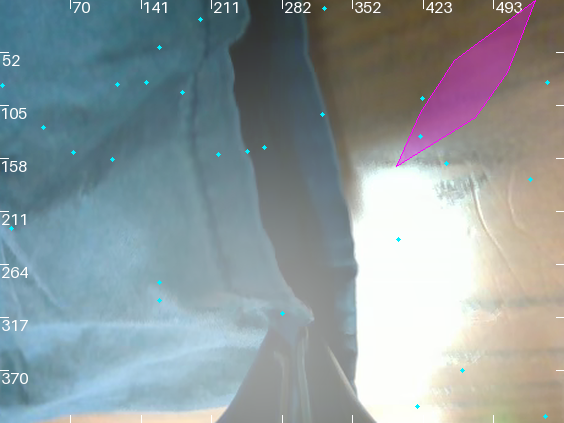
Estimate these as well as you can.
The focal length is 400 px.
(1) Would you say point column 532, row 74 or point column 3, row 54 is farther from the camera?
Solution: point column 3, row 54
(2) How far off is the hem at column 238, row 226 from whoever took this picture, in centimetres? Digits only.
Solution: 12.1
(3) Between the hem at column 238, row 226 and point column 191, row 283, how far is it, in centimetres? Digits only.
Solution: 2.8
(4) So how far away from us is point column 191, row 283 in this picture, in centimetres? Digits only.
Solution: 13.1
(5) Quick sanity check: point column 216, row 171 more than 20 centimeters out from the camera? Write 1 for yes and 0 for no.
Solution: 0
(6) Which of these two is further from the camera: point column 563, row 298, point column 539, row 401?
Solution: point column 539, row 401
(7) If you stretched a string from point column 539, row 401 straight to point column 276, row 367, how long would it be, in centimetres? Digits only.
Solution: 11.8
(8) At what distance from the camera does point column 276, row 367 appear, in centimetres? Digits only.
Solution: 7.2
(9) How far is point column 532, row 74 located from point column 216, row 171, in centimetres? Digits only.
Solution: 8.2
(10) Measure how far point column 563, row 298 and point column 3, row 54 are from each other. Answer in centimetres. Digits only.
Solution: 17.3
